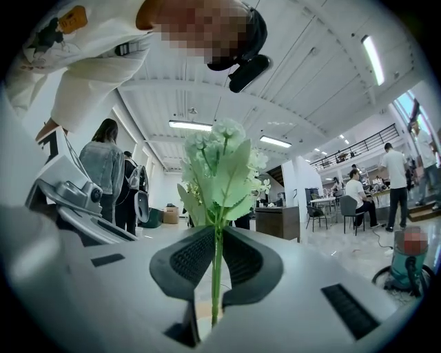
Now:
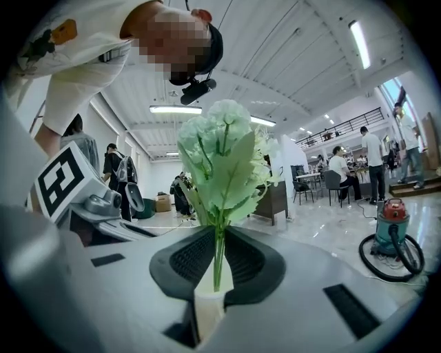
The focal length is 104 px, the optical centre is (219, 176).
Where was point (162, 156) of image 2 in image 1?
[176, 169]
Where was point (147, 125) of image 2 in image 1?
[165, 137]
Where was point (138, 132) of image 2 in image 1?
[155, 143]
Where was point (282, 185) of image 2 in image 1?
[295, 210]
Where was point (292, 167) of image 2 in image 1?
[306, 190]
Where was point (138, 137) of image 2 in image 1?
[156, 148]
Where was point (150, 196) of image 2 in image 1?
[159, 207]
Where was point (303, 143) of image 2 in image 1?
[318, 164]
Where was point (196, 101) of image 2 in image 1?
[214, 120]
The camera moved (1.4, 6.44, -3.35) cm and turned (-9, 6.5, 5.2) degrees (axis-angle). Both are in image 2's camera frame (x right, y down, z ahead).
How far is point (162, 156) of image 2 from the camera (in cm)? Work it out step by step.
Match in image 1: (176, 169)
Lens distortion: too large to triangulate
Depth by eye ≈ 462.6 cm
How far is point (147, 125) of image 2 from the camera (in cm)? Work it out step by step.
Match in image 1: (165, 137)
Lens distortion: too large to triangulate
Depth by eye ≈ 270.1 cm
